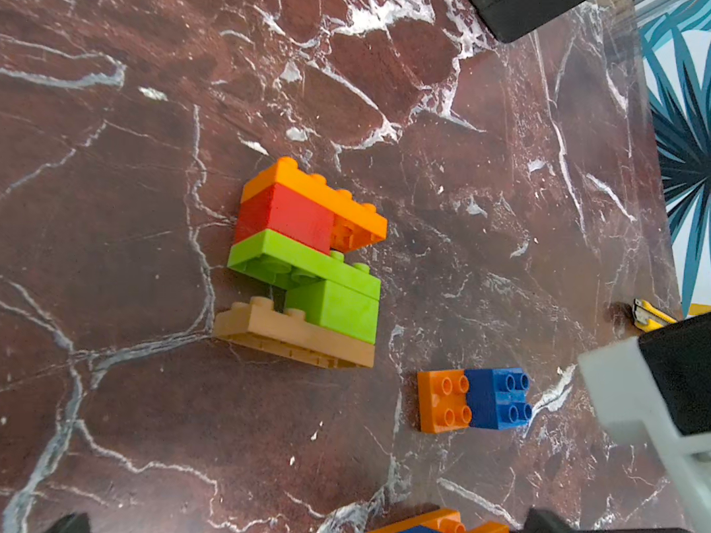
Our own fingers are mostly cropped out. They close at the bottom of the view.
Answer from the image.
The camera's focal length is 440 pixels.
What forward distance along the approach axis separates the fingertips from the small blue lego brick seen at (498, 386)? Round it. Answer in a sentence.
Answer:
Only counting the approach direction, the small blue lego brick seen at (498, 386) is forward of the fingertip plane by 14 cm.
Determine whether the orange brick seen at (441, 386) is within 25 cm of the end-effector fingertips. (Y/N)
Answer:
Y.
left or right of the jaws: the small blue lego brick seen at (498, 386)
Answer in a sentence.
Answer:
For alignment with the small blue lego brick seen at (498, 386), the direction of travel is right.
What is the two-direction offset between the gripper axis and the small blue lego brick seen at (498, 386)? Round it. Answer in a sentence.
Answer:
The alignment correction needed for the small blue lego brick seen at (498, 386) in the gripper frame is 11 cm right and 8 cm down.
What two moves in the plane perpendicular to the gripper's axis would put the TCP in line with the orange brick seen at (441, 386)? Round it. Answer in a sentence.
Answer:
The sideways and vertical offset from the gripper's axis to the orange brick seen at (441, 386) is 8 cm right and 7 cm down.
